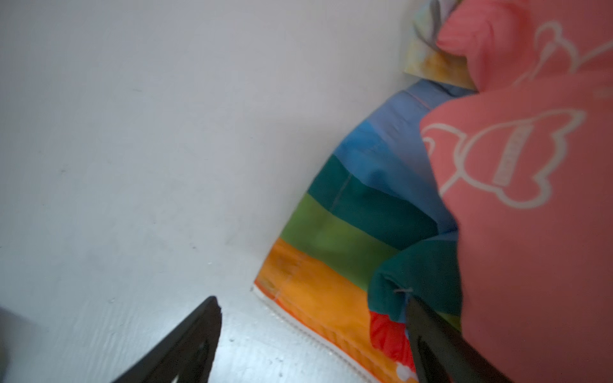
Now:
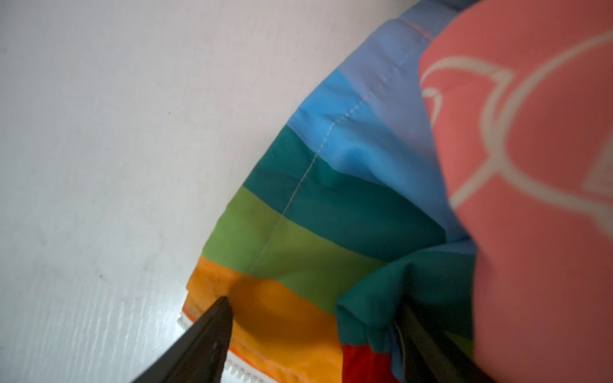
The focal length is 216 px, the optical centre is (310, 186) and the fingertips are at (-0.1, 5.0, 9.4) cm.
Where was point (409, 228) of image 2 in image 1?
[415, 225]
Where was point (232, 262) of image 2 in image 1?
[297, 243]
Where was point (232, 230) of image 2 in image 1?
[299, 220]
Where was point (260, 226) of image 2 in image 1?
[316, 219]
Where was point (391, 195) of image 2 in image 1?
[401, 203]
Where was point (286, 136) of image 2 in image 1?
[332, 161]
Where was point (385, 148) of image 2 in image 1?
[397, 171]
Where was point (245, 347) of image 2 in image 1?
[299, 309]
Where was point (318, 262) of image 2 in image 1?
[352, 247]
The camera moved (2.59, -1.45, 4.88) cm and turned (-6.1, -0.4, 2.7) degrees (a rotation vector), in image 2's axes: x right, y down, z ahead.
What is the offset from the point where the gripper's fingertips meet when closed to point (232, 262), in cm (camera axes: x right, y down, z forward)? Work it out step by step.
Match in image 1: (297, 243)
Lens distortion: small
Corrected for the turn = (297, 243) rotated by (6.1, 0.4, -2.7) degrees = (301, 219)
Shift in x = 301 - 232 = 69 px
Pixels from centre = 301 - 310 = -9 px
Depth = (focal length × move right - pixels from centre × move ahead) / shift = (216 × 2.59 - (-9) × 4.88) / 69 = (559.44 - (-43.92)) / 69 = 603.36 / 69 = 8.7 cm
Right of the camera ≈ -3.2 cm
Down from the camera ≈ 2.9 cm
From the fingertips = (right, down, depth) - fingertips = (-3.2, 2.9, 8.7) - (-0.1, 5.0, 9.4) = (-3.1, -2.1, -0.7) cm
Is that point where the fingertips would close? no
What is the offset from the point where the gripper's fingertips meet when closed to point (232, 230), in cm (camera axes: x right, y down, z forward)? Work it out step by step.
Match in image 1: (299, 220)
Lens distortion: small
Corrected for the turn = (299, 220) rotated by (6.1, 0.4, -2.7) degrees = (302, 197)
Shift in x = 302 - 232 = 70 px
Pixels from centre = 302 - 310 = -8 px
Depth = (focal length × move right - pixels from centre × move ahead) / shift = (216 × 2.59 - (-8) × 4.88) / 70 = (559.44 - (-39.04)) / 70 = 598.48 / 70 = 8.5 cm
Right of the camera = (x - centre x) × depth / focal length = (232 - 310) × 8.5 / 216 = -3.1 cm
Down from the camera = (y - centre y) × depth / focal length = (230 - 186) × 8.5 / 216 = 1.7 cm
From the fingertips = (right, down, depth) - fingertips = (-3.1, 1.7, 8.5) - (-0.1, 5.0, 9.4) = (-3.0, -3.3, -0.9) cm
Is that point where the fingertips would close? no
